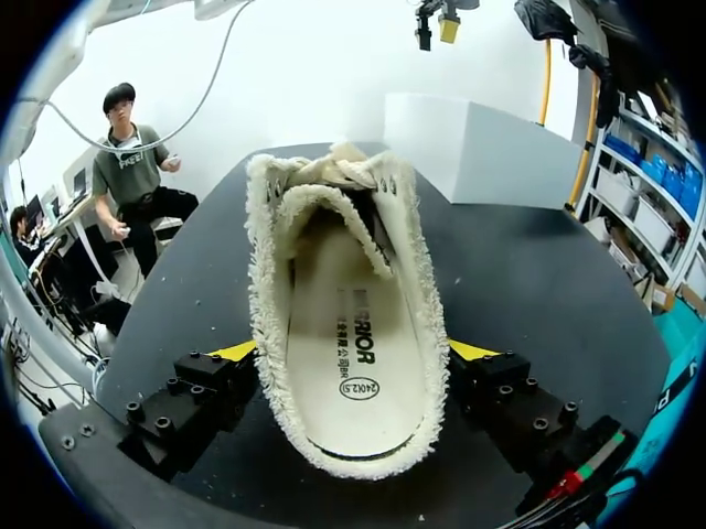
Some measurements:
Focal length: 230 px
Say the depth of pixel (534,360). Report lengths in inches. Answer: It's roughly 4.7 in from the lens.
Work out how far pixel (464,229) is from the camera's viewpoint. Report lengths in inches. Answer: 9.5 in or so.
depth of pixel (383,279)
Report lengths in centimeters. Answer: The depth is 13.2 cm.
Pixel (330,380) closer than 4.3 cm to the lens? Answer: no
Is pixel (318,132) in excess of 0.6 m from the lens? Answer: yes
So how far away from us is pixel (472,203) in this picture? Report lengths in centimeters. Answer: Maybe 28.9 cm.
